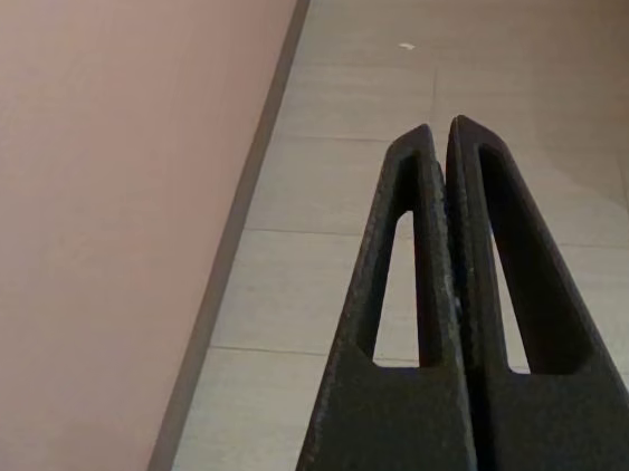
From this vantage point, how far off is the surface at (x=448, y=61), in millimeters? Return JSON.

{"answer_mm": 1263}

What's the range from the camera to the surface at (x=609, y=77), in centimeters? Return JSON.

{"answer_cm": 119.8}

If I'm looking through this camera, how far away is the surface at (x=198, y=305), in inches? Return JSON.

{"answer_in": 36.2}

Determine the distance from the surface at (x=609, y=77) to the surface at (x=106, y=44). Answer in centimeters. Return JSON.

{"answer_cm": 88.6}

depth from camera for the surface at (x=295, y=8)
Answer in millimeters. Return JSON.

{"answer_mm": 1328}

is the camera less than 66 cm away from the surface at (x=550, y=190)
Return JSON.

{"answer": false}

